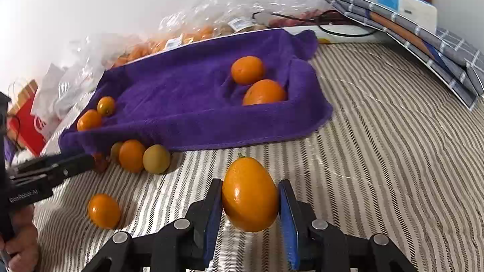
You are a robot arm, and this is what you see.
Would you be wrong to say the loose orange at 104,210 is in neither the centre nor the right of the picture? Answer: no
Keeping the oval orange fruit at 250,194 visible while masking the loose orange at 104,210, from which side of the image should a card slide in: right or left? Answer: left
